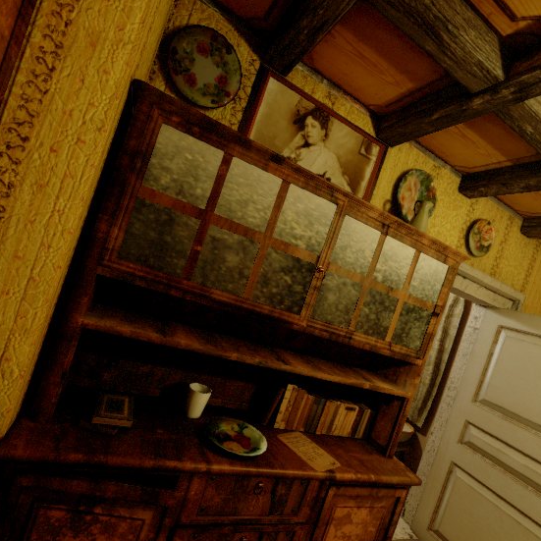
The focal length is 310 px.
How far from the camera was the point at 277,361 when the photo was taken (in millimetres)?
1458

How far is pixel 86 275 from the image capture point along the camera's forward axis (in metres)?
1.11

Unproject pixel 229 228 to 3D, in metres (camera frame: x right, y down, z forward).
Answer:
(-0.16, -0.16, 1.25)

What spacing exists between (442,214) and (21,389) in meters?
2.61

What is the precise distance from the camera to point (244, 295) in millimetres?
1294

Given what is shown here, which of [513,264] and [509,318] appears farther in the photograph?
[513,264]

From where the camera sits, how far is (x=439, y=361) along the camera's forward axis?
148 inches

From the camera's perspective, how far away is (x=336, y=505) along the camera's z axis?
1.48 metres

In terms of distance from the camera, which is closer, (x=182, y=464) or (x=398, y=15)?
(x=182, y=464)

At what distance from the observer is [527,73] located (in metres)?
1.27

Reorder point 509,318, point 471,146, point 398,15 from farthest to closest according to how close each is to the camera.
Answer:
point 509,318 > point 471,146 > point 398,15

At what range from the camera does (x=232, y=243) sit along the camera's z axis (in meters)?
1.26

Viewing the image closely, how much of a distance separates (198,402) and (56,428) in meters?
0.57

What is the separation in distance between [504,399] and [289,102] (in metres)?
2.67

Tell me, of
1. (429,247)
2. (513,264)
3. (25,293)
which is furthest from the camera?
(513,264)

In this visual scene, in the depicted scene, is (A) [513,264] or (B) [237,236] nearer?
(B) [237,236]

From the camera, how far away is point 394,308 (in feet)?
5.49

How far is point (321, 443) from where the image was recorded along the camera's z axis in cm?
168

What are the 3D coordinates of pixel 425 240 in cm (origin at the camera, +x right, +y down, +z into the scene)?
(82, -16, 168)

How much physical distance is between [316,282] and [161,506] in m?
1.01

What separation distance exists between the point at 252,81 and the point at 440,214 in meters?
1.61

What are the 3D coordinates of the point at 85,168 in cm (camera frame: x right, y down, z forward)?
(-57, -31, 99)

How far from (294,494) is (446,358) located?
3075 millimetres
